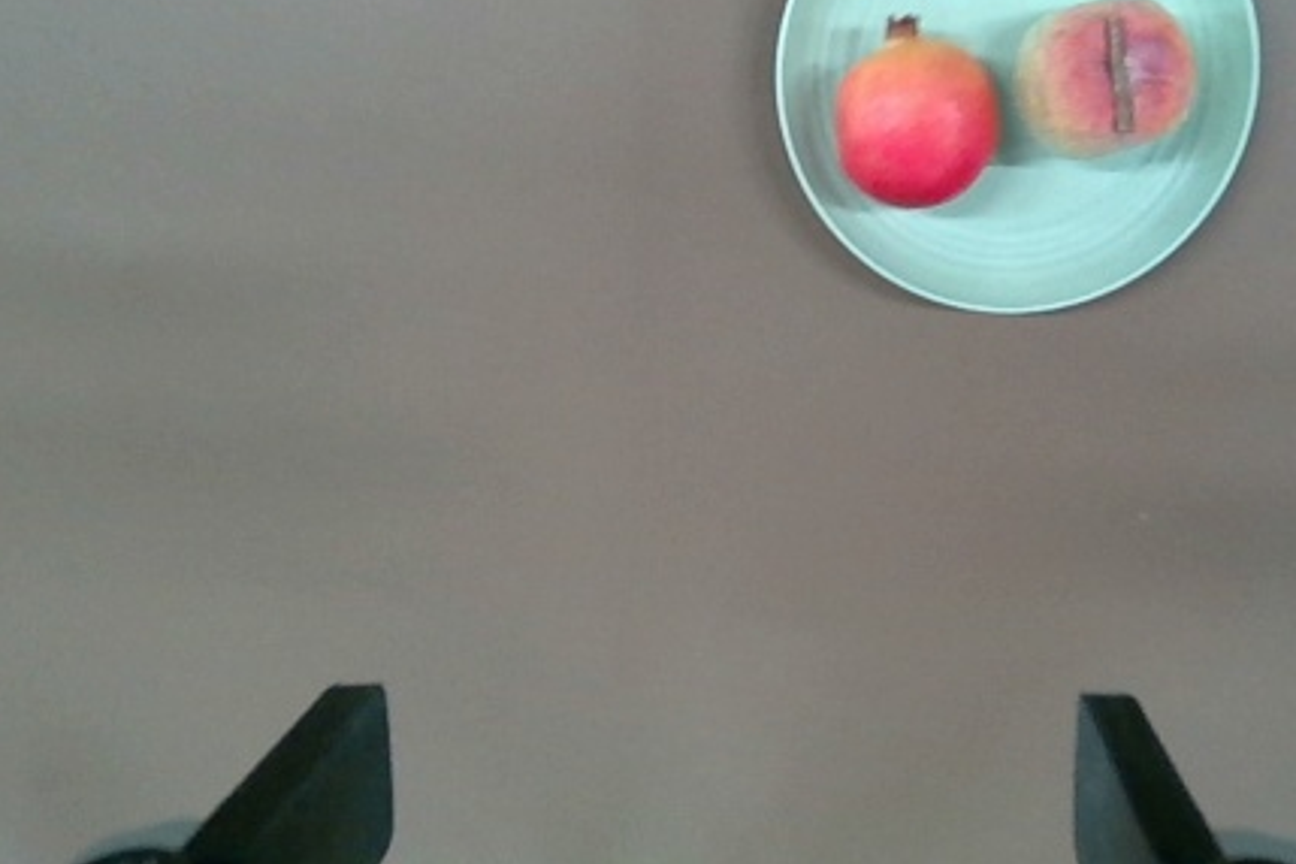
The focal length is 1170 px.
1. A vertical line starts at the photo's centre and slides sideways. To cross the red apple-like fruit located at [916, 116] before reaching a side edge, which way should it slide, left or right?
right
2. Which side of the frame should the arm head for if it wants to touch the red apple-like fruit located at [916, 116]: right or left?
right
